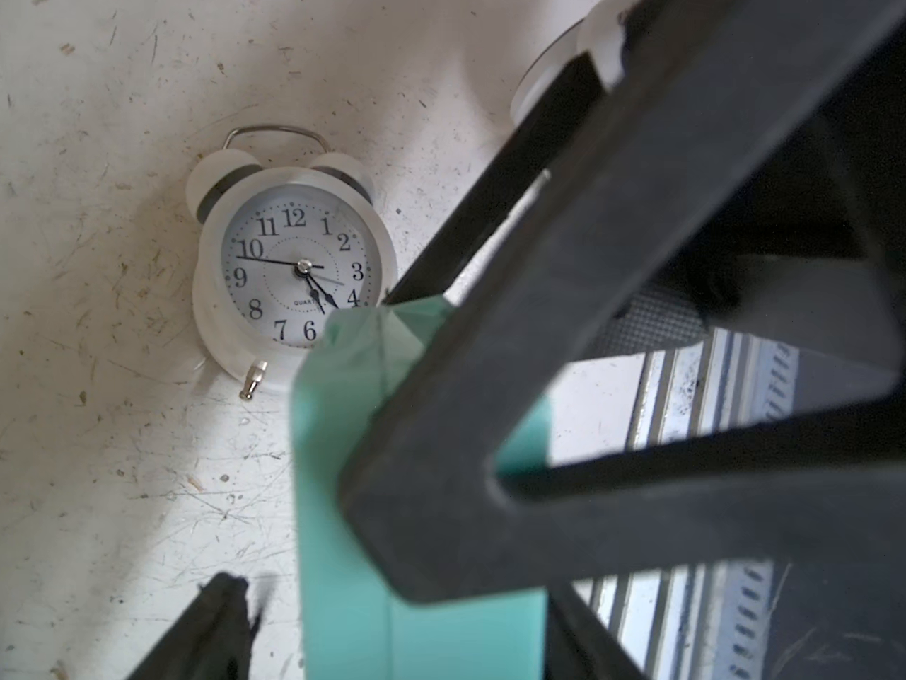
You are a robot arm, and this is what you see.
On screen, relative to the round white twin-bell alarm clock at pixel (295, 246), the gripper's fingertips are lower.
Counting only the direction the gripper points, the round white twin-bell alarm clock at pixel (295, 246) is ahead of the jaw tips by 5.0 in.
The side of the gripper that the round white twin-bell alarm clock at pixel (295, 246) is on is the left.
